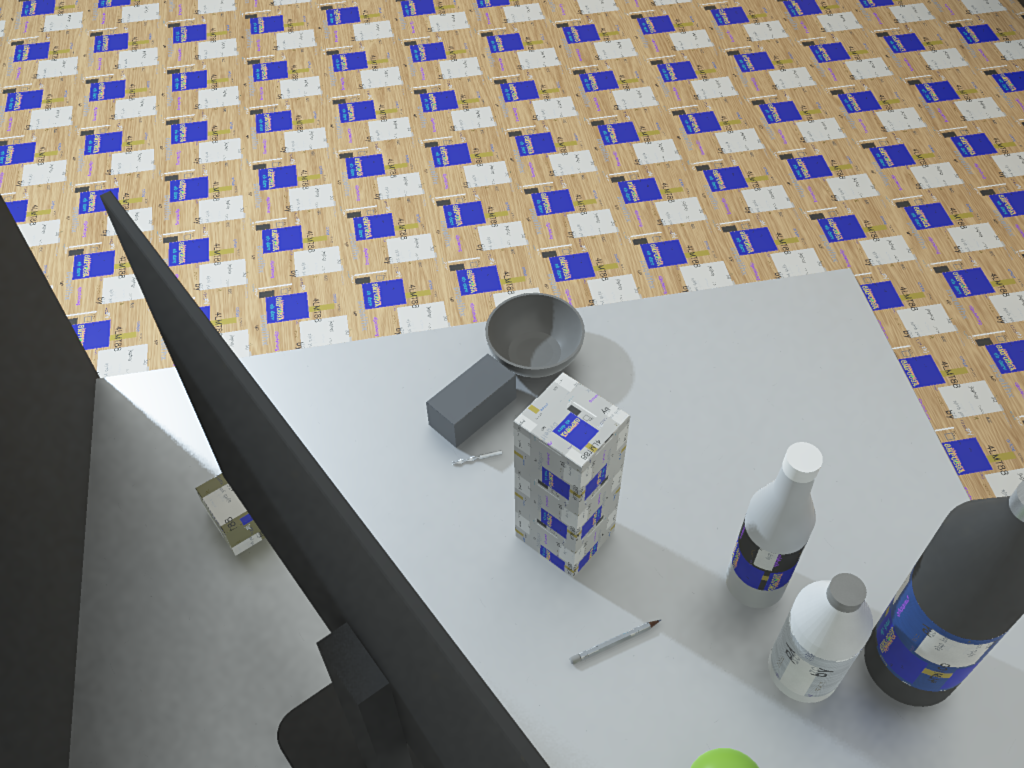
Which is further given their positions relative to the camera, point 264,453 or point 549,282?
point 549,282

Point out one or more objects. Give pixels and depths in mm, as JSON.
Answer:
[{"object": "bowl", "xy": [535, 334], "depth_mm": 1244}]

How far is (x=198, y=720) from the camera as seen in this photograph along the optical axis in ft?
3.195

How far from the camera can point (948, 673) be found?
0.908 metres

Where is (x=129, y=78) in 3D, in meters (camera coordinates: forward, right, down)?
(2.759, -1.014, -0.810)

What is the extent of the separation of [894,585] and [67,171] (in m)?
2.218

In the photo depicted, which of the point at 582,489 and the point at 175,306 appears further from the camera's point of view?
the point at 582,489

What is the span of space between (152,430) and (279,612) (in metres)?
0.280

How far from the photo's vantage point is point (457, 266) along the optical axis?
7.676ft

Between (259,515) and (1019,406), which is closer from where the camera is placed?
(259,515)

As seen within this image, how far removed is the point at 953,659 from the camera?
2.902ft

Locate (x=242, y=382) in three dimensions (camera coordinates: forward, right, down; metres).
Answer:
(0.590, -0.153, -0.001)

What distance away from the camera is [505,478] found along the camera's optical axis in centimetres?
112.9

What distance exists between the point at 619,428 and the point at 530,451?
8.3 cm

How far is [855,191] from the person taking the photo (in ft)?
8.111

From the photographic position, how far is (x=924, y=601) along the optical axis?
859 millimetres

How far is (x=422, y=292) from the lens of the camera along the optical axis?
2294 mm

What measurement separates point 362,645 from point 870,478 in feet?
2.100
